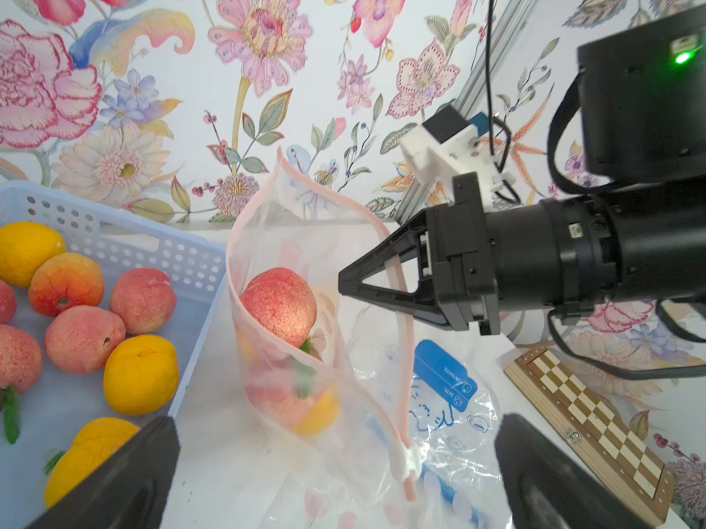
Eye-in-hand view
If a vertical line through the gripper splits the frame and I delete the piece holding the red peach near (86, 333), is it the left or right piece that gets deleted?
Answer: left
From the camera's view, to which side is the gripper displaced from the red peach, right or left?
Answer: right
